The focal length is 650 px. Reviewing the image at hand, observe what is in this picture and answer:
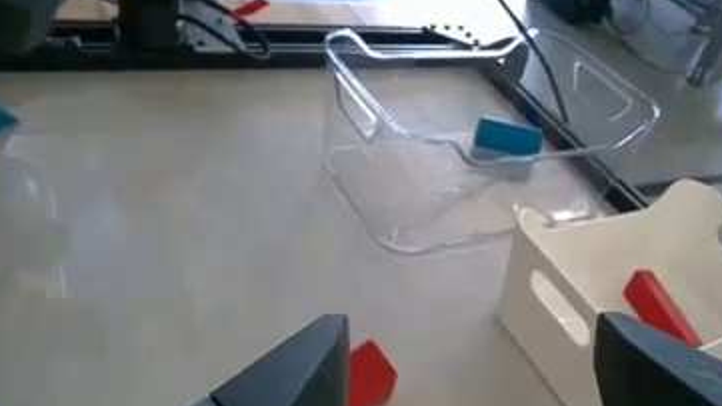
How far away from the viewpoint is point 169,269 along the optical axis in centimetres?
44.0

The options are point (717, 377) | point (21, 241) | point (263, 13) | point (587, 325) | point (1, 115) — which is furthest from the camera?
point (263, 13)

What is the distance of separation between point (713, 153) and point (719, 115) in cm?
39.2

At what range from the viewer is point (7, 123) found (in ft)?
1.76

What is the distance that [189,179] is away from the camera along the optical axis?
0.52 meters

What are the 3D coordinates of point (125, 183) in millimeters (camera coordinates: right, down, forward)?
(-173, -14, 503)

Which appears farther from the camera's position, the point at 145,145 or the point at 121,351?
the point at 145,145

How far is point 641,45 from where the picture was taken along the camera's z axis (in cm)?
335.3

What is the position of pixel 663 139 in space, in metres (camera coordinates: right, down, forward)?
(1.220, -0.261, 2.535)

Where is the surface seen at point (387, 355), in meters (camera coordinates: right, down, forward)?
(0.017, 0.096, 0.408)

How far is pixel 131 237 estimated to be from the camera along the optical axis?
1.506ft

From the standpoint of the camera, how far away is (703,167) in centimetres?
239.8

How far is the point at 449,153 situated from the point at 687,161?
7.072 ft

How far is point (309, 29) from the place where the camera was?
733 mm

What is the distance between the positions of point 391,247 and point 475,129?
218 mm

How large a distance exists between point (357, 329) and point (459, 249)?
12.1 centimetres

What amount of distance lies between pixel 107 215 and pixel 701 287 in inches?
17.68

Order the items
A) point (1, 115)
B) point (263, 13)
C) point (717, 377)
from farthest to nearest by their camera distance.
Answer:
point (263, 13) → point (1, 115) → point (717, 377)

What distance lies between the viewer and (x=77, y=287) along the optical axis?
416mm

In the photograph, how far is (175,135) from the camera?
564 millimetres

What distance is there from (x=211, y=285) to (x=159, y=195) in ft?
0.33

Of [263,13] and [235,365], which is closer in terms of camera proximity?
[235,365]

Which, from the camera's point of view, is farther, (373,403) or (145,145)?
(145,145)
